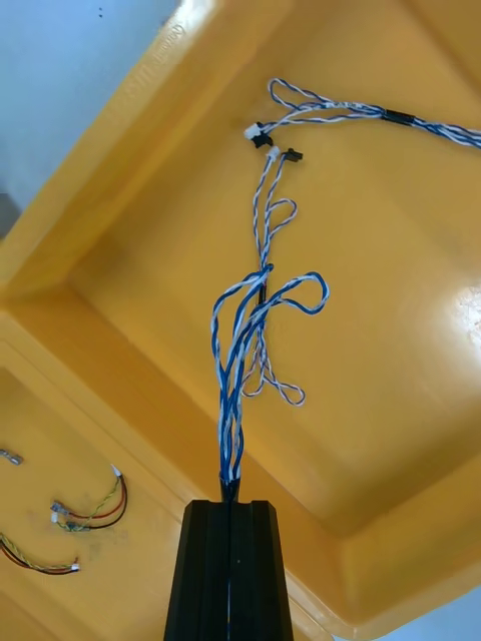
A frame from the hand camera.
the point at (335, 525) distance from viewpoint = 315 mm
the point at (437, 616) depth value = 332 mm
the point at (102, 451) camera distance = 246 mm
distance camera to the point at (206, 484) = 253 mm
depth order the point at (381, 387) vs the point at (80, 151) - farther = the point at (381, 387)
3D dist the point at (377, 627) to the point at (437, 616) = 126 mm
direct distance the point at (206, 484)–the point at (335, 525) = 131 mm
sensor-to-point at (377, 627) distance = 252 mm
